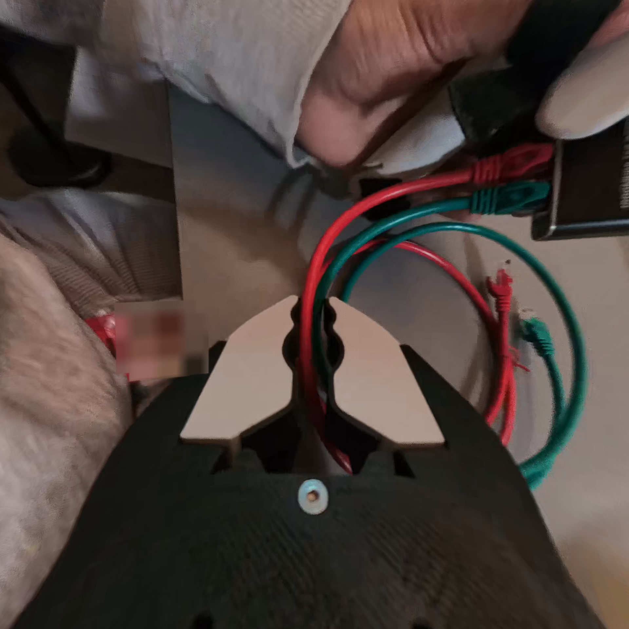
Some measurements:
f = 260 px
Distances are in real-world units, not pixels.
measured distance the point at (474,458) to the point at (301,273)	125 millimeters.
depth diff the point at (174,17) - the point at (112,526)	61 millimeters.
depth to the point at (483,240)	224 millimeters.
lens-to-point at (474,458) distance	61 millimeters.
